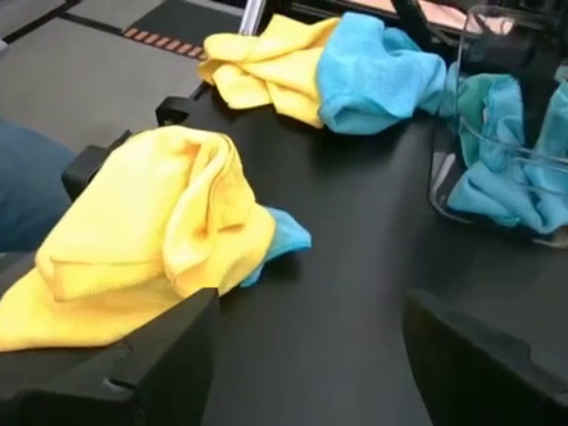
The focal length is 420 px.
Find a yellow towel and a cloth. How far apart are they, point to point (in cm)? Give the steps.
Yellow towel: at (162, 235), depth ≈ 28.1 cm
Cloth: at (381, 78), depth ≈ 46.0 cm
Gap in the image plane ≈ 25.9 cm
Depth gap = 46.0 - 28.1 = 17.9 cm
Total distance = √(gap in the image plane² + depth gap²) = √(25.9² + 17.9²) = 31.5 cm
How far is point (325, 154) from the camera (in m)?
0.458
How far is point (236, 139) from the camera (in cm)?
46.3
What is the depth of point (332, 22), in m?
0.542
